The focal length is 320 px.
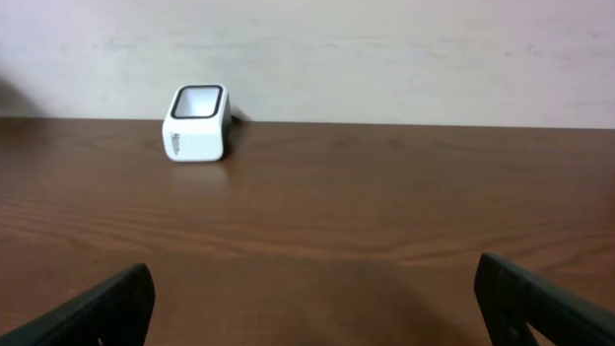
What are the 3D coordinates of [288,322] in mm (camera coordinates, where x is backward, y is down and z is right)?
(-259, 122, -16)

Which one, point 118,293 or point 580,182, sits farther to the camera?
point 580,182

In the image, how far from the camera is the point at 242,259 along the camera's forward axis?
0.32 meters

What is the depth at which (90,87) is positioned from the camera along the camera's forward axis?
0.61 m

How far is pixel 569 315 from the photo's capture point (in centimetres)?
6.2

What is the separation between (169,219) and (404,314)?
27.3 centimetres

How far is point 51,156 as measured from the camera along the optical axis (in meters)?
0.51

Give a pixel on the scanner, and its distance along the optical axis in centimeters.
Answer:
[196,123], 45.8 centimeters

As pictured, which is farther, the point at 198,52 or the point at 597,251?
the point at 198,52

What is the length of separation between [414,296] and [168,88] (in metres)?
0.55

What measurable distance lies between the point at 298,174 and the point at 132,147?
0.963 ft

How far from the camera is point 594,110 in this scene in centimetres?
54.5

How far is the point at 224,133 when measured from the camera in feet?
1.61

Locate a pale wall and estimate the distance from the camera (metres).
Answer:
(390, 44), 0.521 metres

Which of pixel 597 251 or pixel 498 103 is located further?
pixel 498 103

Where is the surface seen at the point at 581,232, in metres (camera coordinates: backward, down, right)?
(-0.342, 0.064, 0.297)

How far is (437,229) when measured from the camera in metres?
0.35

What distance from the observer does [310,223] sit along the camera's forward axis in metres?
0.36

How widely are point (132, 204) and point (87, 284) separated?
12.2cm
